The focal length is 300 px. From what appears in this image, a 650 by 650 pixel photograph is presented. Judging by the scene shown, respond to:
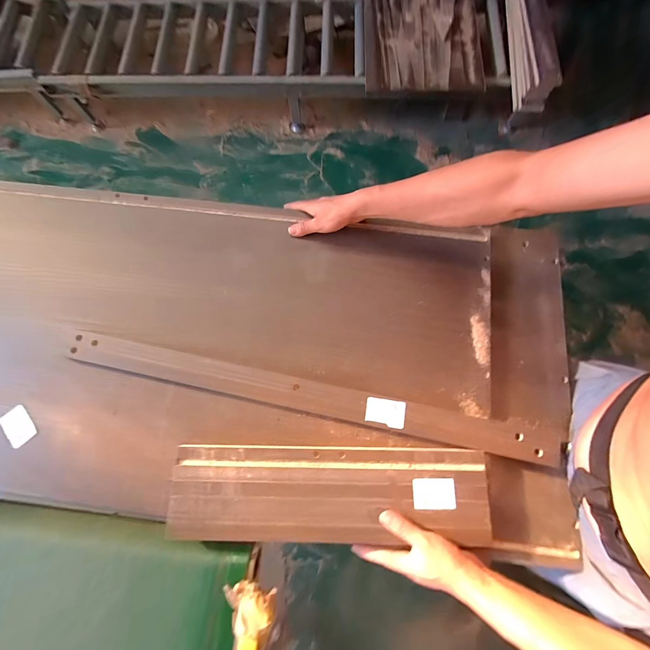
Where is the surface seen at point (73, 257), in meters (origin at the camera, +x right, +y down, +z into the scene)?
(-0.490, -0.132, 0.588)

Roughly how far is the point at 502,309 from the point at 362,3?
1.87 meters

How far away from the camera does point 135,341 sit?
21.02 inches

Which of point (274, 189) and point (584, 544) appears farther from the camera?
point (274, 189)

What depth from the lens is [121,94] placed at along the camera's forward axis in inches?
63.39

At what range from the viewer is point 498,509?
18.58 inches

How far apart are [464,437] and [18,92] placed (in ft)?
8.93

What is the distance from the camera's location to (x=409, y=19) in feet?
4.78

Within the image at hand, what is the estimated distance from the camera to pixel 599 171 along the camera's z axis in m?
0.29

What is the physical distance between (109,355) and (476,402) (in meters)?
0.63

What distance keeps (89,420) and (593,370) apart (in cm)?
86.6

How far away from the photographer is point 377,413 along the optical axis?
0.48 metres

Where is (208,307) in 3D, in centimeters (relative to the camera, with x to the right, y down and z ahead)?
(-21.2, -3.2, 54.8)

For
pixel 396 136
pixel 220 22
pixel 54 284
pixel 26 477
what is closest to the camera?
pixel 26 477

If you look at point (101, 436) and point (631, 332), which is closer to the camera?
point (101, 436)

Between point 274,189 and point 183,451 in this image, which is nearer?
point 183,451

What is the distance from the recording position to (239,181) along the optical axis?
1.63 metres

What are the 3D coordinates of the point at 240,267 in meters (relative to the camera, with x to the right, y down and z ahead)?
(-0.161, -0.110, 0.569)

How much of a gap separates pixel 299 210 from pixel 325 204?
7.2 centimetres

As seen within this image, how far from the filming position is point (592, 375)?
1.657 ft

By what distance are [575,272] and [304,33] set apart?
2075 millimetres

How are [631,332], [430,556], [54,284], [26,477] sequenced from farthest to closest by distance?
[631,332] → [54,284] → [26,477] → [430,556]

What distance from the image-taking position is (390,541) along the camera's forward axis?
44.9 cm
